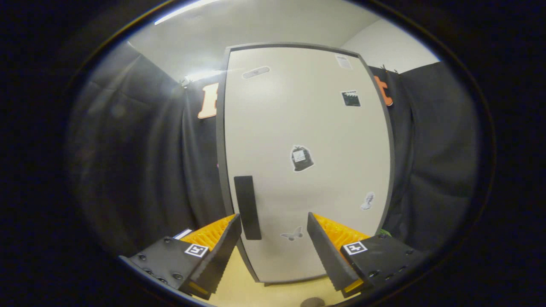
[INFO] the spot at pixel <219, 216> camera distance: 74.7 cm
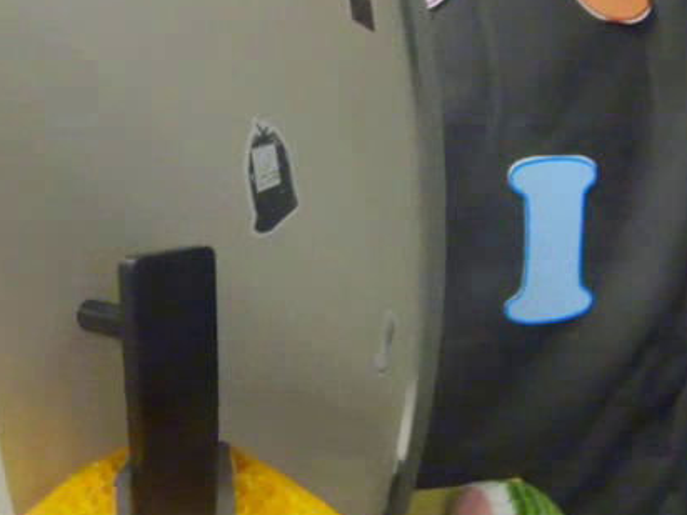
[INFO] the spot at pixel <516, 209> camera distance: 83.9 cm
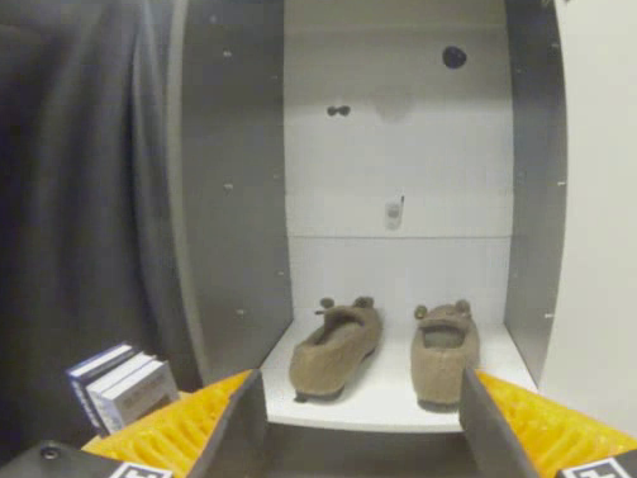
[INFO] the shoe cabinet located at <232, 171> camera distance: 44.8 cm
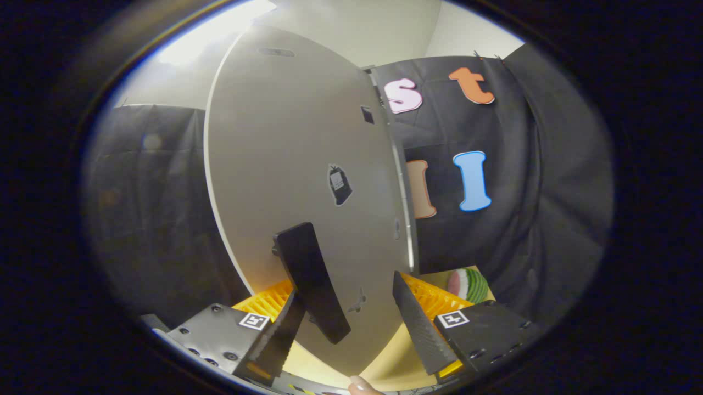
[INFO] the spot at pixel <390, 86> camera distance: 68.4 cm
